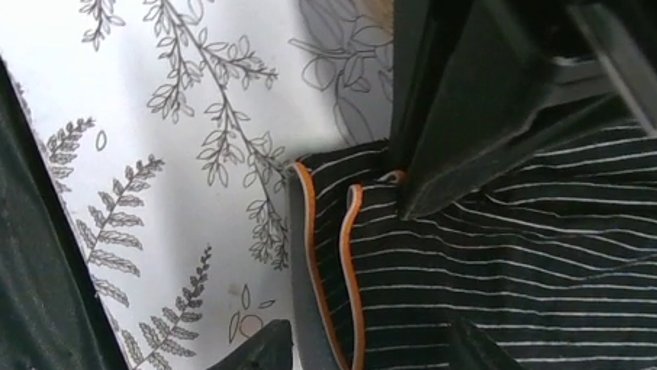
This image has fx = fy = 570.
For a robot that picked up the garment at pixel (633,256), which way would it carry it to reach the fern-print table cover at pixel (189,45), left or right in the frame?
1) right
2) left
=> 2) left
Ignoring horizontal offset, is the garment at pixel (633,256) down or up from the fern-print table cover at pixel (189,45) in the frame?
1) up
2) down
=> 2) down
Say the robot moves its gripper 0.71 in forward in the direction it's pointing. Would the fingertips end up short of where they'd be level with the garment at pixel (633,256)?
1) Yes
2) No
=> 1) Yes
